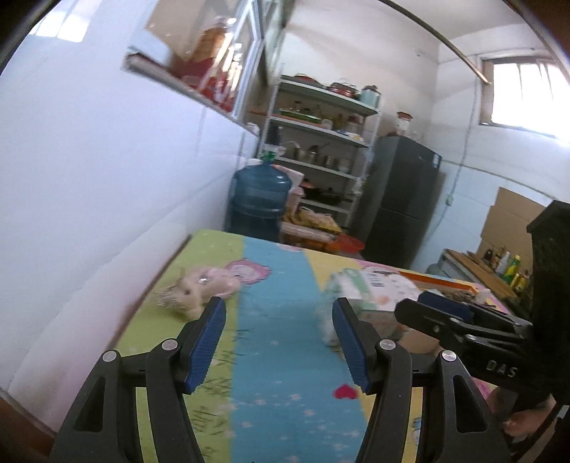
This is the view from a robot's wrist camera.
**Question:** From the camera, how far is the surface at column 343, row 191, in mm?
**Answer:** 2308 mm.

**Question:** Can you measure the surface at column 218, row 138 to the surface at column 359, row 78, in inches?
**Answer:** 89.4 in.

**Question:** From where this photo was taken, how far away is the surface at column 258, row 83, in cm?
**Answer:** 175.5 cm.

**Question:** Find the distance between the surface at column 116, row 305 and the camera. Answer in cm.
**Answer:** 19.3 cm.

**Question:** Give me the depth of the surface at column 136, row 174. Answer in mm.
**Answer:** 199 mm.

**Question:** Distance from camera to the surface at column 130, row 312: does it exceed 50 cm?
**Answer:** Nope.

